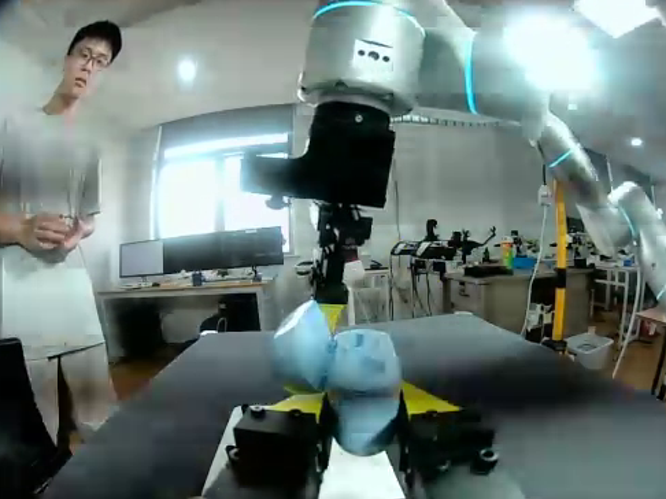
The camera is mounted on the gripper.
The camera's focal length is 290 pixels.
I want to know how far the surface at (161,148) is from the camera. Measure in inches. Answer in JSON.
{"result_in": 106.7}

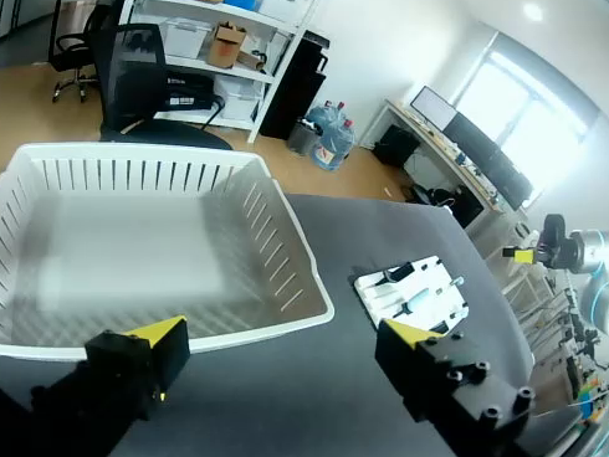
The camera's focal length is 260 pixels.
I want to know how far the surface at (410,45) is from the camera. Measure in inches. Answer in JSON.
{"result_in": 83.1}

